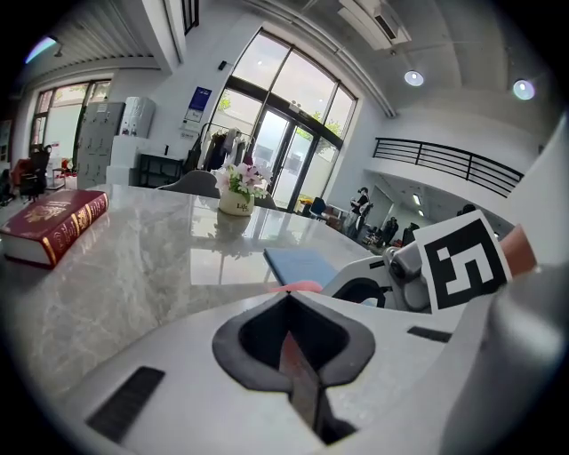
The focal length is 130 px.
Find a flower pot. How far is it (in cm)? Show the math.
Pixel: (232, 203)
Edge pixels: (219, 200), (252, 208)
Size in pixels = sqrt((252 - 219)**2 + (208 - 200)**2) = 34 px
True size ~ 11.8 cm
Depth = focal length * true size / size in pixels = 130 * 11.8 / 34 = 45.1 cm
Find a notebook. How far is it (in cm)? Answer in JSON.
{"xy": [291, 264], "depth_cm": 27.1}
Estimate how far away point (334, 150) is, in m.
3.639
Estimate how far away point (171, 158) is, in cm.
176.1
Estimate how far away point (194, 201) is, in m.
0.430
